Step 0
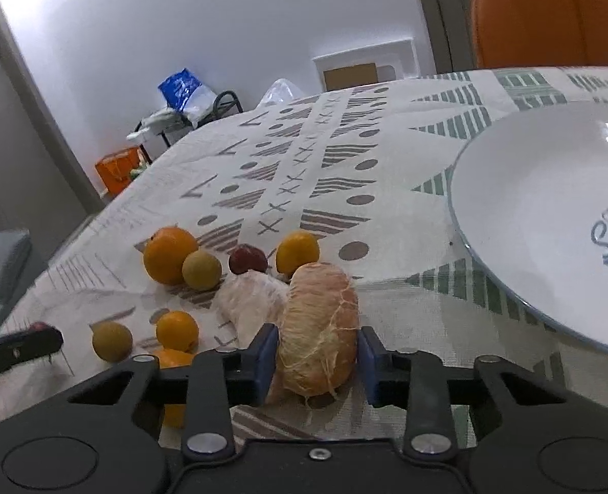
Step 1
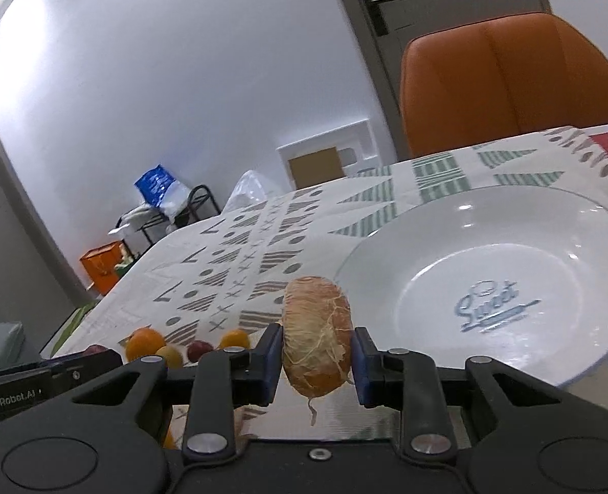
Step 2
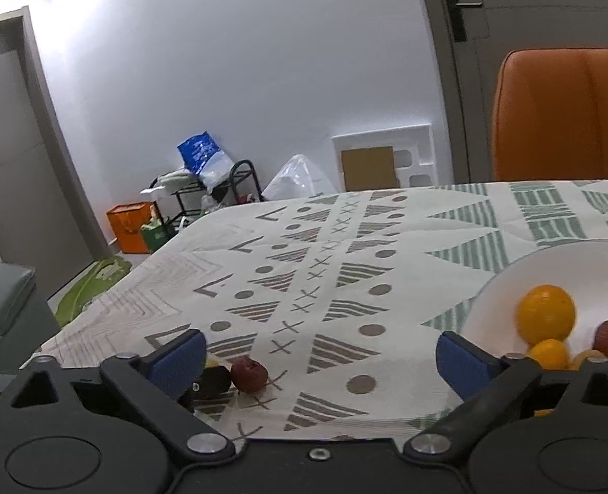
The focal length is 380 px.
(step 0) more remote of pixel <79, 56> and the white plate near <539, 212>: pixel <79, 56>
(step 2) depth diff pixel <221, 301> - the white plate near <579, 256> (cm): 13
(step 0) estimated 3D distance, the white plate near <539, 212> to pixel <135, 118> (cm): 243
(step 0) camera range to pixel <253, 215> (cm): 29
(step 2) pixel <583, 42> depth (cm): 107
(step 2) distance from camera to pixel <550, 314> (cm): 19
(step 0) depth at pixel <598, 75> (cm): 31
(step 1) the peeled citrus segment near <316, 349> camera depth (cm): 13
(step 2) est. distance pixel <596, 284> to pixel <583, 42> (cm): 153
